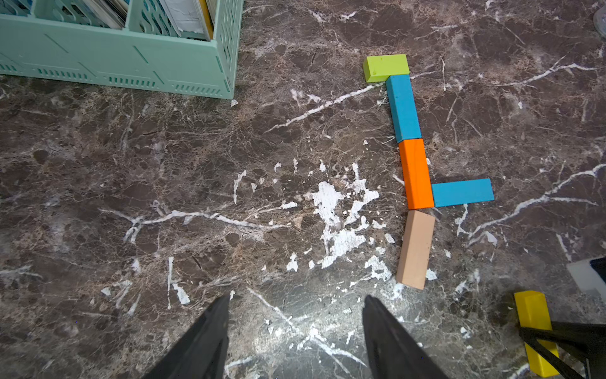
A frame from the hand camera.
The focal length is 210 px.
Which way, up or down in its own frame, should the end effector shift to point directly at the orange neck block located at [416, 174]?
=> down
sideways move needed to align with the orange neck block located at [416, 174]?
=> 6.4 inches right
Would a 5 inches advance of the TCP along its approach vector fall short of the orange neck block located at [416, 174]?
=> yes
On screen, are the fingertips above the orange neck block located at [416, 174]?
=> no
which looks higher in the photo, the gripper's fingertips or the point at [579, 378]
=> the gripper's fingertips
